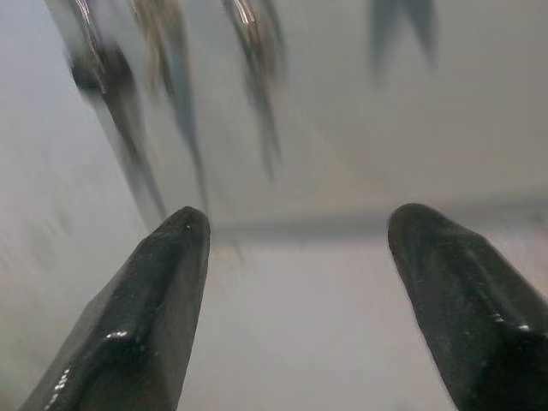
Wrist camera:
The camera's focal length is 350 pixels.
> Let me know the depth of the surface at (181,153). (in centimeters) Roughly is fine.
I'd say 24cm.
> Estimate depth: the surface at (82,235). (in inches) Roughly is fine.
Close to 15in.
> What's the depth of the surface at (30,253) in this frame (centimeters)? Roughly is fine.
I'd estimate 52cm.
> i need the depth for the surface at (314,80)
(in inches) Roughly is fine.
Somewhere near 6in.
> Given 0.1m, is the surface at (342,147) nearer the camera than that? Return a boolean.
false
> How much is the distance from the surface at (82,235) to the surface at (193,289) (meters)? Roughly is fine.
Roughly 0.37m.
